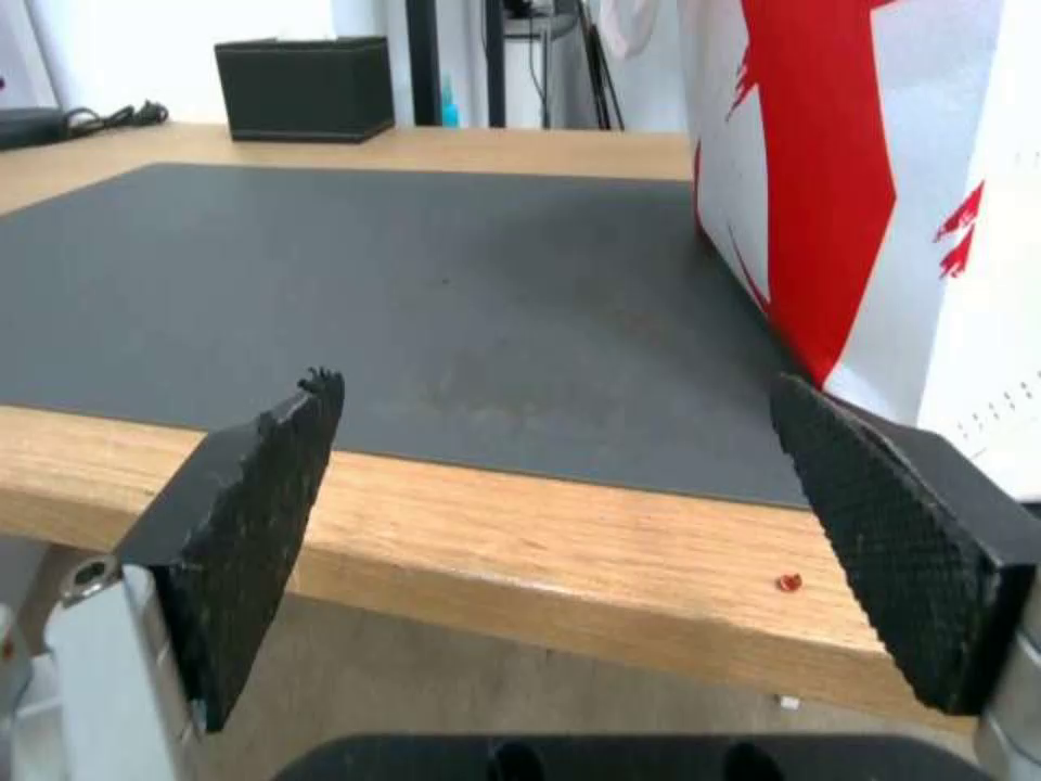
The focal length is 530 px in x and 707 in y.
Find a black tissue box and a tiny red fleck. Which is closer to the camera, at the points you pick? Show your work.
Black tissue box: pixel (291, 90), depth ~ 71.4 cm
Tiny red fleck: pixel (789, 584), depth ~ 20.4 cm
Depths: 20.4 < 71.4
Answer: tiny red fleck
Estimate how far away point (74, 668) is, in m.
0.064
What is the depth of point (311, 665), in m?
1.089
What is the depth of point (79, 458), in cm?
27.4
